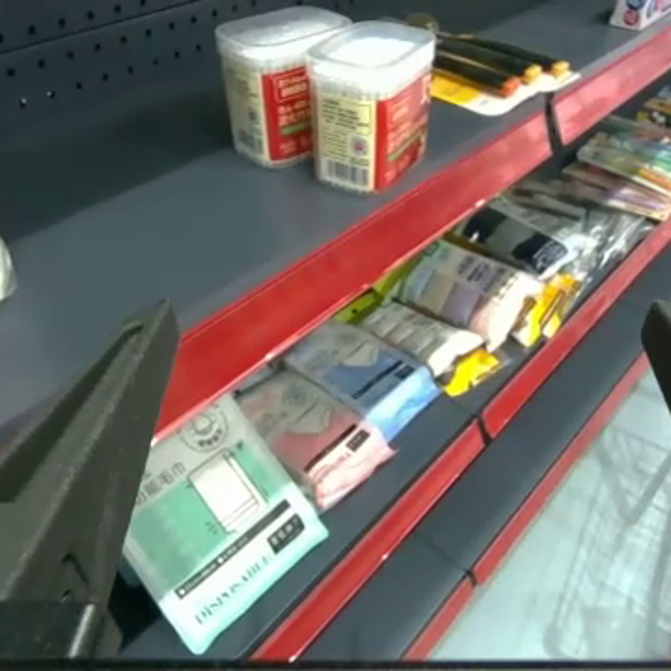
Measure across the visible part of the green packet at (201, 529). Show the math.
Actual span ≈ 17.2 cm
Edge pixels: (138, 577), (283, 469)
Apparent span = √((283 - 138)² + (577 - 469)²) = 181 px
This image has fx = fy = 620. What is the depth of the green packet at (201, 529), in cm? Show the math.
Depth = focal length × actual span / apparent span = 620 × 17.2 / 181 = 58.9 cm
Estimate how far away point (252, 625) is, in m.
0.606
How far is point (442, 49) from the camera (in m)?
0.573
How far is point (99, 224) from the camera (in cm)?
37.8
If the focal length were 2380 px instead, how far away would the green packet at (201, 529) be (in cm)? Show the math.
Depth = focal length × actual span / apparent span = 2380 × 17.2 / 181 = 226.2 cm
